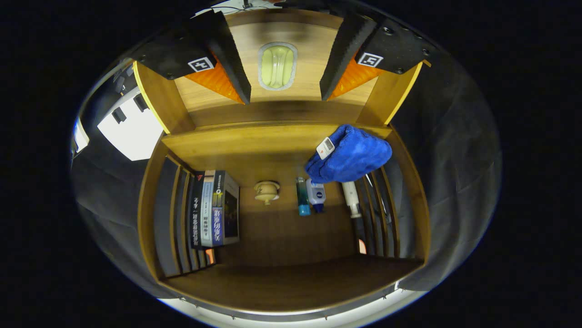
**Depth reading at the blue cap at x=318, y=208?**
46.6 cm

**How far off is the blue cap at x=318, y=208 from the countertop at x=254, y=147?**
31.6 cm

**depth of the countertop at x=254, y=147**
32.3 cm

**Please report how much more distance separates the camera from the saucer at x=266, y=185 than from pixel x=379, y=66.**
43.3 cm

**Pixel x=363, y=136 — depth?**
25.5 cm

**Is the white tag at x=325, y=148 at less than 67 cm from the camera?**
Yes

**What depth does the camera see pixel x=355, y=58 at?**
6.5 cm

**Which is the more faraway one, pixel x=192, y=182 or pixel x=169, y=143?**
Pixel x=192, y=182

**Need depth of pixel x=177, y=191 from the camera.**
29.6 cm

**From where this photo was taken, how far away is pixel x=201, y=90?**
28.0 cm

